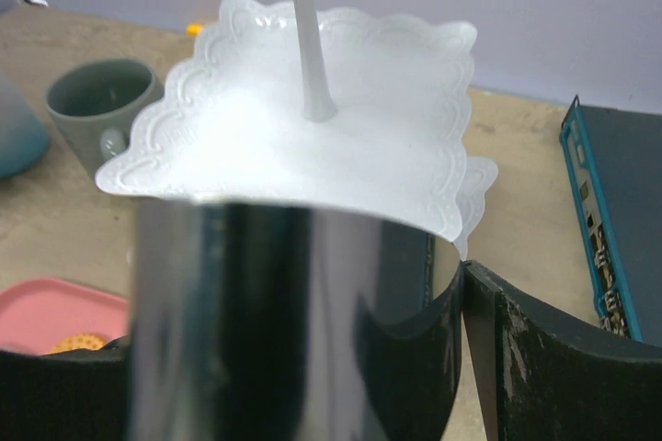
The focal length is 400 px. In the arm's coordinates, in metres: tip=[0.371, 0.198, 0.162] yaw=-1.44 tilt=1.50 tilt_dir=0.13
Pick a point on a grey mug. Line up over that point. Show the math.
Grey mug: pixel (100, 94)
Where the gripper would land: (364, 380)
Gap right in the image: about -0.260 m
Gap up in the image: about 0.250 m
Image right, in the arm's axes = (cos(yaw), sin(yaw)) = (cos(-1.44), sin(-1.44)) = (0.130, -0.991)
Image up, in the arm's axes = (-sin(yaw), cos(yaw)) = (0.991, 0.130)
Move = gap right * image right + gap up * image up = -0.260 * (0.130, -0.991) + 0.250 * (0.991, 0.130) = (0.214, 0.290) m
New position = tip + move = (0.371, 0.198) + (0.214, 0.290) = (0.585, 0.488) m
Distance to move = sqrt(0.214^2 + 0.290^2) = 0.360 m
Lined up to begin with (within 0.02 m)? 0.360 >= 0.02, so no
